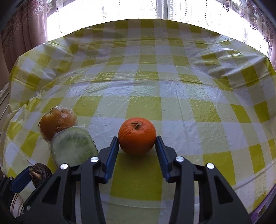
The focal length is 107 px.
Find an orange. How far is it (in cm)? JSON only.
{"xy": [136, 136], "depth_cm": 10.3}
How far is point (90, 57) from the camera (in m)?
0.358
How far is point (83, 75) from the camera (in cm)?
28.9
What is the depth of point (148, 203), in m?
0.083
